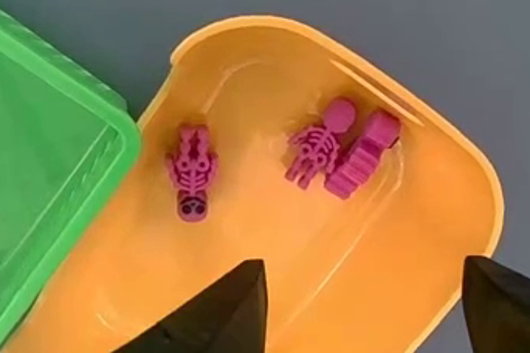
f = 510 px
On which side should I place a label so it stays clear of the orange tray at pixel (364,253), left or right? -> Left.
If one sentence says the orange tray at pixel (364,253) is not left of centre and another says the orange tray at pixel (364,253) is not right of centre, which sentence is wrong, the first or the second? -> The second.
With respect to the pink trinket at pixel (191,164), does a leftward slide of the gripper in the camera image move it away from it or toward it? -> Toward it.
